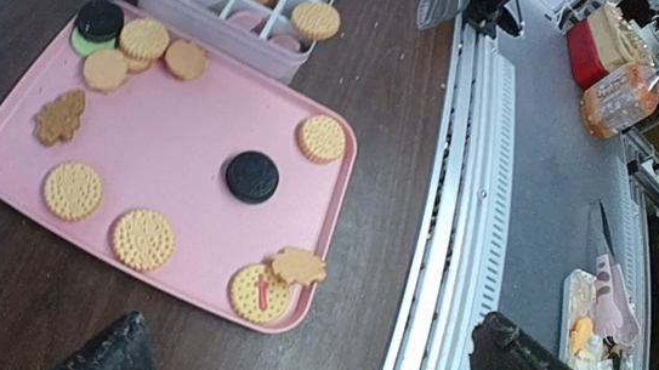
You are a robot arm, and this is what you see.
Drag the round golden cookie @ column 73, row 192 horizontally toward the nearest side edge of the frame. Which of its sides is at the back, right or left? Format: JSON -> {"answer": "right"}
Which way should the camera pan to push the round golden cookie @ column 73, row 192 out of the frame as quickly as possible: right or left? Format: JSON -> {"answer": "right"}
